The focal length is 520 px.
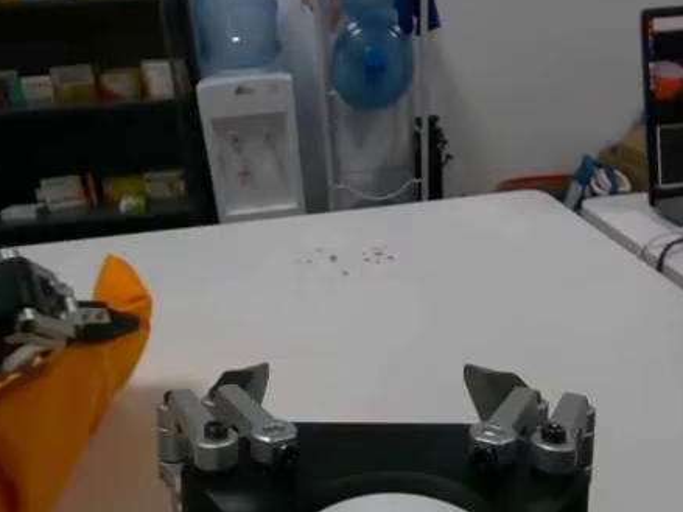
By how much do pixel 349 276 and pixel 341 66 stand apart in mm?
1141

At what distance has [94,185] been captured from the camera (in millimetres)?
1927

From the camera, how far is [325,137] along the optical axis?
1823 millimetres

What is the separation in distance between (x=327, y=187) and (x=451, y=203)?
4.424 feet

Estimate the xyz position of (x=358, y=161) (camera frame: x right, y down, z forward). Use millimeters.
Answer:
(68, -380, 2066)

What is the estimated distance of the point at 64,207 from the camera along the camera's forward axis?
1890mm

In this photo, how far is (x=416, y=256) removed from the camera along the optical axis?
24.05 inches

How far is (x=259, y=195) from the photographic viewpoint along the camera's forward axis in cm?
173.1

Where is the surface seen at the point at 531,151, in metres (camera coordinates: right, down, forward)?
(0.779, -0.428, 2.108)

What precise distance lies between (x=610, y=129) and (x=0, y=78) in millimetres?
2311

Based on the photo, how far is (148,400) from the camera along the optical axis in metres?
0.415

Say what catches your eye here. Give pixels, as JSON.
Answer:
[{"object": "T-shirt", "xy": [27, 424]}]

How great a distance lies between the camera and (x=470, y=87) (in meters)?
1.981

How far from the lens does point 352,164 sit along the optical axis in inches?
81.50

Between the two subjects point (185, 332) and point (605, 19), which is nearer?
point (185, 332)

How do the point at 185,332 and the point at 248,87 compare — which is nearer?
the point at 185,332

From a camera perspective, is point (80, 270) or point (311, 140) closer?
point (80, 270)

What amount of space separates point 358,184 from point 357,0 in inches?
28.45
